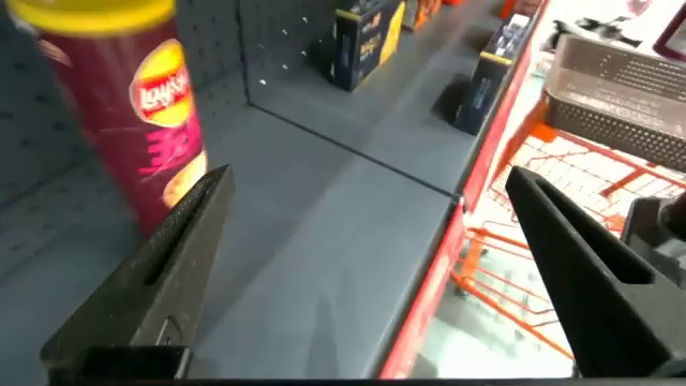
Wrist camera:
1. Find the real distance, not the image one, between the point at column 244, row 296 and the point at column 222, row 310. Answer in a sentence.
Measured in 3D, the distance from the point at column 244, row 296 to the point at column 222, row 310 is 20 millimetres.
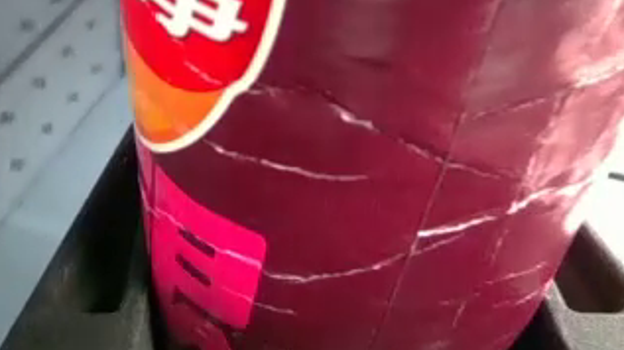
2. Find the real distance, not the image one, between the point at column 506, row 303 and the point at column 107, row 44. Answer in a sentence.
Measured in 3D, the distance from the point at column 506, row 303 to the point at column 107, row 44 is 271 millimetres.
